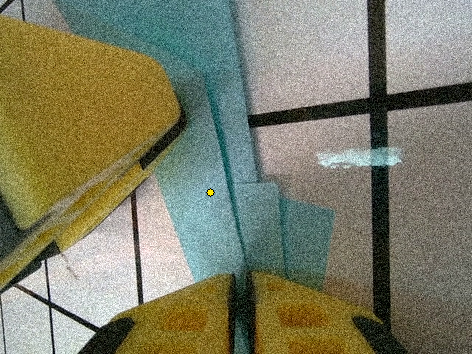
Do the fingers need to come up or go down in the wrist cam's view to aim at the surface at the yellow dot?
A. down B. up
B
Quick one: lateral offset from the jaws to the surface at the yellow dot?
left: 11mm
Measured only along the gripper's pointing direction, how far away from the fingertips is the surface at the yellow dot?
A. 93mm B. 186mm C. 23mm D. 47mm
C
